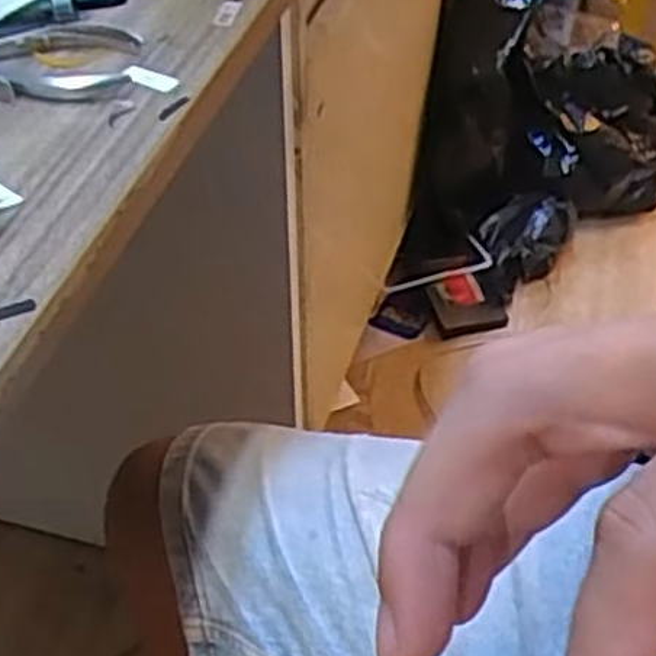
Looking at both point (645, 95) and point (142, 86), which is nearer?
point (142, 86)

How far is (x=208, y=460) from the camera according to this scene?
1.727 feet

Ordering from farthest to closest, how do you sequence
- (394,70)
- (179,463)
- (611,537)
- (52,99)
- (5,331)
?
(394,70) > (179,463) > (52,99) > (5,331) > (611,537)

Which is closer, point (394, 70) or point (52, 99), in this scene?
point (52, 99)

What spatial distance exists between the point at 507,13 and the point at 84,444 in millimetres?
791

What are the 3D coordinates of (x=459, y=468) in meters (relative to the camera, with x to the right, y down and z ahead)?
(0.024, 0.026, 0.185)

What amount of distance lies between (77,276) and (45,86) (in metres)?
0.11

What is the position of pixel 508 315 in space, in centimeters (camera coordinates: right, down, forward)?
(25.1, -1.5, 142.0)

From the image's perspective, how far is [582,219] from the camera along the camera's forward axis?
59.76 inches

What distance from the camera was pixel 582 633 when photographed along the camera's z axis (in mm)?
186

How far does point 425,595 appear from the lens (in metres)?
0.19

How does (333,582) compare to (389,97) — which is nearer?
(333,582)

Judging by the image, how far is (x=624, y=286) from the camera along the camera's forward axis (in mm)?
1499

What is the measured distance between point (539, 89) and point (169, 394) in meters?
0.73

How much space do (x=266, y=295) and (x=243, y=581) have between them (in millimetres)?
563

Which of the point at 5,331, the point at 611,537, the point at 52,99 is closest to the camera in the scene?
the point at 611,537

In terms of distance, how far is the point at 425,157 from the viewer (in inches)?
57.26

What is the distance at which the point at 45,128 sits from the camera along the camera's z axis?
1.256ft

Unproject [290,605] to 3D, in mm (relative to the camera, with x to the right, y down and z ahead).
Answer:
(-17, 131, 462)

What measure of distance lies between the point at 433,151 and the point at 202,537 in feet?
3.39

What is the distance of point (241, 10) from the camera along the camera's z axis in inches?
17.77

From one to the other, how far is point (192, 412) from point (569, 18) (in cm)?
85.6

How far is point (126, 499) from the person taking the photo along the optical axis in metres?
0.57
